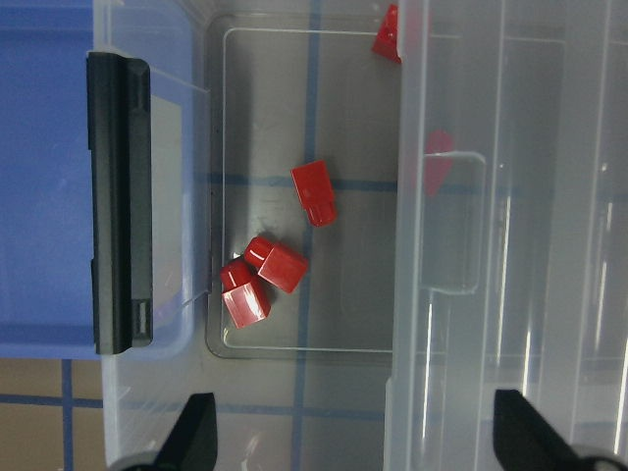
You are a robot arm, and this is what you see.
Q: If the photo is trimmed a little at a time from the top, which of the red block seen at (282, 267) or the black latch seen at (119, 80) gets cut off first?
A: the black latch
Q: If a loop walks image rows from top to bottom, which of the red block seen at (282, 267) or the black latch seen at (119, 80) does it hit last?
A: the red block
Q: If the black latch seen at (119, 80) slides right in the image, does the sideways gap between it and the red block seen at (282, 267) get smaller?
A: yes
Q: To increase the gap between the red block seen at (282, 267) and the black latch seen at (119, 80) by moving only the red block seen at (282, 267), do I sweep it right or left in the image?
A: right
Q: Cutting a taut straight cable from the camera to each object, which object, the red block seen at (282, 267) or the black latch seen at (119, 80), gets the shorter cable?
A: the black latch
